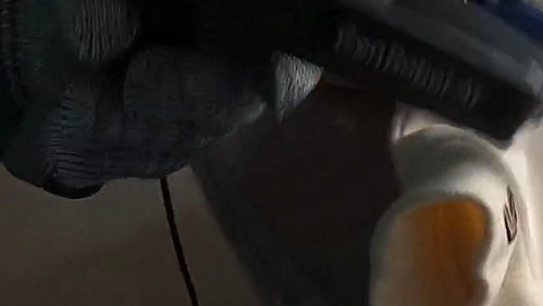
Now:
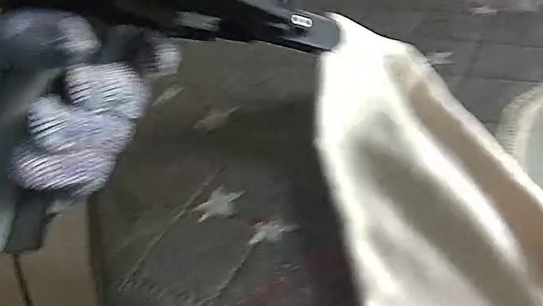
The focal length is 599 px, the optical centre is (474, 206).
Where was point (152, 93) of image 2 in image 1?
out of view
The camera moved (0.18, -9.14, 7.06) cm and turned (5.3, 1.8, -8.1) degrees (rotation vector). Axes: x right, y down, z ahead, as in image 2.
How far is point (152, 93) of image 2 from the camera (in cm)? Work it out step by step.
Match in image 1: out of view, so can't triangulate
Depth by eye ≈ 39.1 cm
